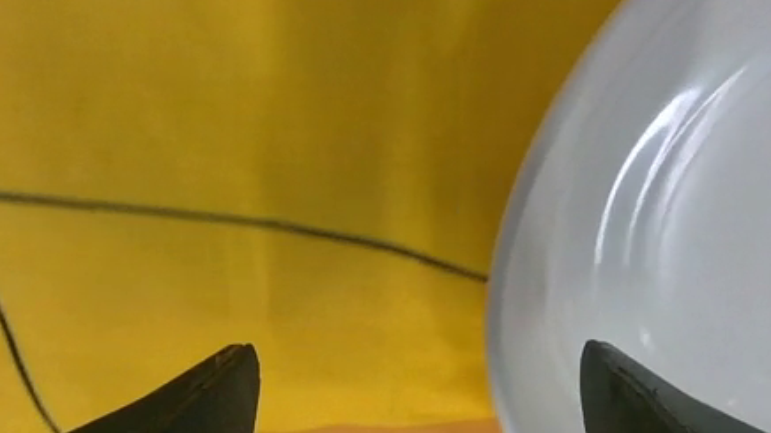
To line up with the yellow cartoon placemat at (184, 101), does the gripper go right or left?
left
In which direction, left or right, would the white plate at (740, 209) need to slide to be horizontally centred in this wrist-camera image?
left
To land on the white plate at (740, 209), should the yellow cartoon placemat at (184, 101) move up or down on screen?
down
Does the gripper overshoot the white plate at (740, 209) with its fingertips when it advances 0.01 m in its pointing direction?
No.
